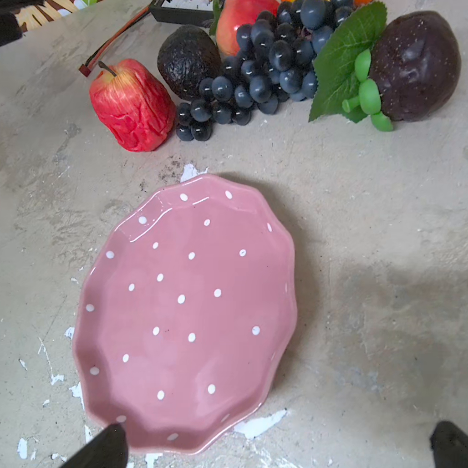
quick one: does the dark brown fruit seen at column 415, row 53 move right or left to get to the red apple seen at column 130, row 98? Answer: left
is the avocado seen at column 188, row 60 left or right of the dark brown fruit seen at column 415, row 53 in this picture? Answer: left
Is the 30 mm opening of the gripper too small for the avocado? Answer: yes
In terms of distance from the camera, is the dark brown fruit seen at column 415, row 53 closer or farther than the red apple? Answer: closer
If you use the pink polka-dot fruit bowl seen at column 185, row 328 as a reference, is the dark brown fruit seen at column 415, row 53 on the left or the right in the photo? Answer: right
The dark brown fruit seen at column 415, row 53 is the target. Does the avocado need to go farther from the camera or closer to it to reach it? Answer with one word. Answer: closer
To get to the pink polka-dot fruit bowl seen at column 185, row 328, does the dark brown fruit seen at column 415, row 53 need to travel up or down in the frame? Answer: down
